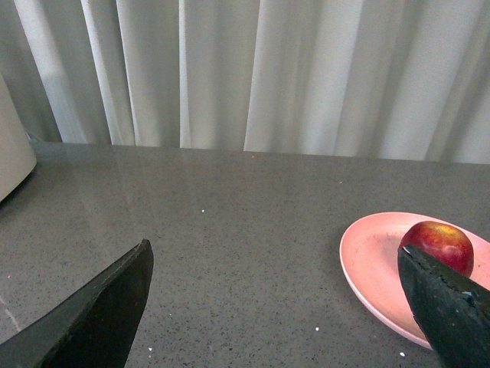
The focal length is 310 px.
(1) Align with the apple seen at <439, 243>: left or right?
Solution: right
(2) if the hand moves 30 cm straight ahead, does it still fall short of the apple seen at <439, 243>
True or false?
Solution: false
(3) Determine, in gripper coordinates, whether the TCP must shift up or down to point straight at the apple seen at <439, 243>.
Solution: down
